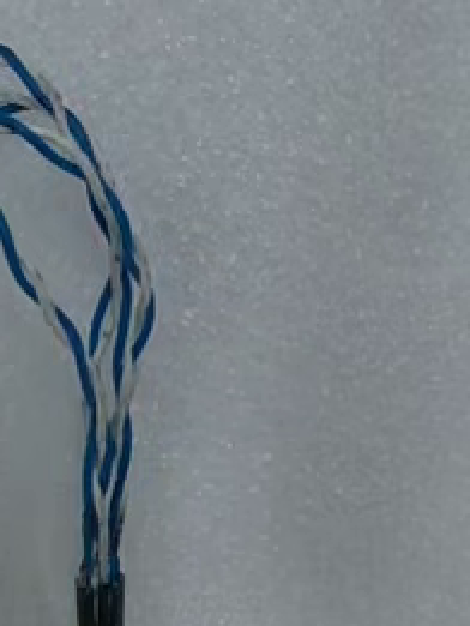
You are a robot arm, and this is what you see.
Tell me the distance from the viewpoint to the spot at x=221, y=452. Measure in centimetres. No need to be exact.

12 centimeters, roughly.

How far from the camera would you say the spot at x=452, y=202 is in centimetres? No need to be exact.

I'd estimate 12 centimeters.

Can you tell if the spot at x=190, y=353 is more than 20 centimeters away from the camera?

no

